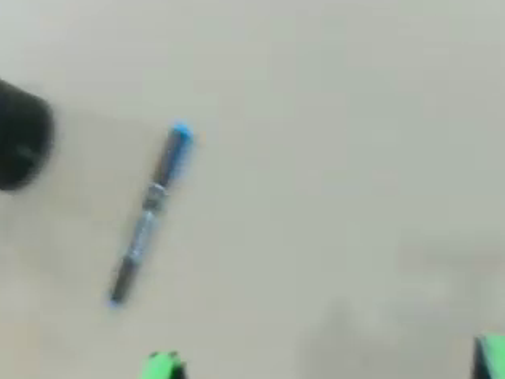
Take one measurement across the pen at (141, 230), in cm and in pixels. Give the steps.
Actual span ≈ 13.4 cm
Opposite edges: (111, 305), (185, 126)
Span in the image = √((185 - 111)² + (305 - 126)²) = 194 px
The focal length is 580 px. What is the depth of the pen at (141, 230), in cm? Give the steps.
Depth = focal length × actual span / span in the image = 580 × 13.4 / 194 = 40.1 cm
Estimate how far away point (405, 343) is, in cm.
35.7
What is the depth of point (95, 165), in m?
0.402
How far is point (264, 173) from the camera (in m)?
0.383
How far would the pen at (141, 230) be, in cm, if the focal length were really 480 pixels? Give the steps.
Depth = focal length × actual span / span in the image = 480 × 13.4 / 194 = 33.2 cm
